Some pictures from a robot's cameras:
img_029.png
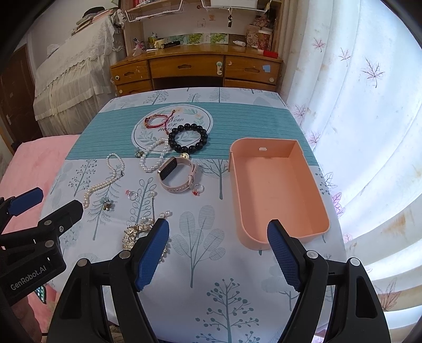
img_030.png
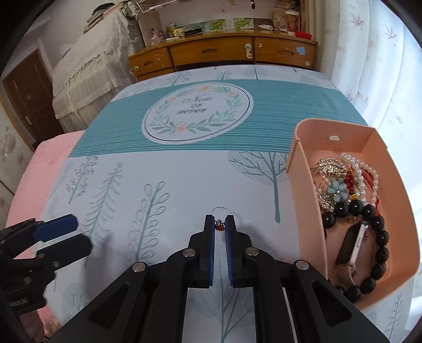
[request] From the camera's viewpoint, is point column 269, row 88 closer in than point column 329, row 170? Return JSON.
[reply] {"estimate": false}
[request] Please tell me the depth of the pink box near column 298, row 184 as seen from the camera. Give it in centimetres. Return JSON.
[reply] {"estimate_cm": 13.2}
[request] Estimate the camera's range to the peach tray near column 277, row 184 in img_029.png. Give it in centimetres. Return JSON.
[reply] {"estimate_cm": 27.1}
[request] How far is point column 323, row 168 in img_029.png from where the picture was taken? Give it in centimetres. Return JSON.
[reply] {"estimate_cm": 41.4}
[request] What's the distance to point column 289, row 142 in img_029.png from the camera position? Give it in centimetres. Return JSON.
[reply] {"estimate_cm": 27.6}
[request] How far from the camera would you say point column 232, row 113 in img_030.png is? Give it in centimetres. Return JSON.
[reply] {"estimate_cm": 23.6}
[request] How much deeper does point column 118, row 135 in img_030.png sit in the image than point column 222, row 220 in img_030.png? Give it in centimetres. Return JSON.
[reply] {"estimate_cm": 11.3}
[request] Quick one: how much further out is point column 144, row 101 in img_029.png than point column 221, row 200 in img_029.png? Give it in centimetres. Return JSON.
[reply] {"estimate_cm": 20.3}
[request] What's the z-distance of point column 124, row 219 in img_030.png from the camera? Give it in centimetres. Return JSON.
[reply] {"estimate_cm": 16.1}
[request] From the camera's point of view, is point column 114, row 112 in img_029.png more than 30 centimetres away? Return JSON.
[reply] {"estimate": true}
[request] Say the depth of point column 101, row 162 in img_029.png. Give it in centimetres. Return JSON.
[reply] {"estimate_cm": 30.0}
